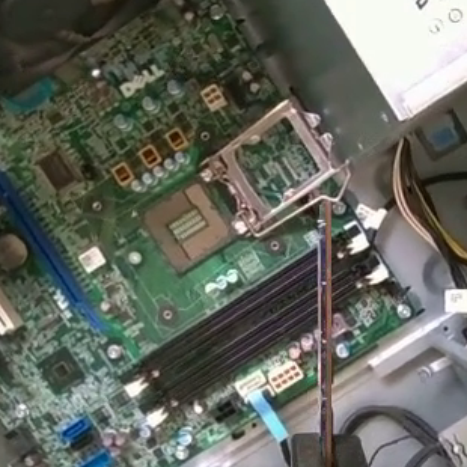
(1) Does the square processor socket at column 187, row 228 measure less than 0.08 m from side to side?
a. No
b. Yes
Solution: b. Yes
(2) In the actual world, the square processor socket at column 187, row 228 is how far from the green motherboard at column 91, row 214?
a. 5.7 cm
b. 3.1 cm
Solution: a. 5.7 cm
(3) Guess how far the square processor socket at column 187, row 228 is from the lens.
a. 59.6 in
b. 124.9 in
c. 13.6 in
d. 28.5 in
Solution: c. 13.6 in
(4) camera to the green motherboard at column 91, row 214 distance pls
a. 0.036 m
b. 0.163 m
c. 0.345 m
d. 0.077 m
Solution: c. 0.345 m
